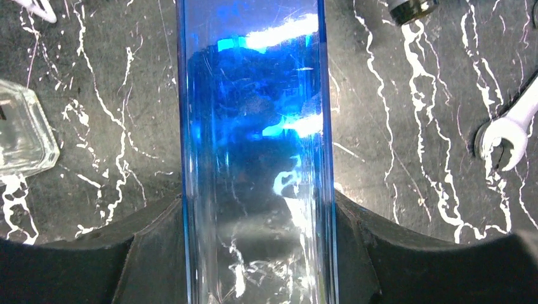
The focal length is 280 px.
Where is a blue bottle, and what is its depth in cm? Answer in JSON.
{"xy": [256, 142], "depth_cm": 10.4}
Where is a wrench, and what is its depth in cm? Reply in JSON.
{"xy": [503, 132], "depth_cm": 23.2}
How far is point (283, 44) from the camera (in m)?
0.105
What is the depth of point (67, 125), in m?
0.193
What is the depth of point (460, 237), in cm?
23.7
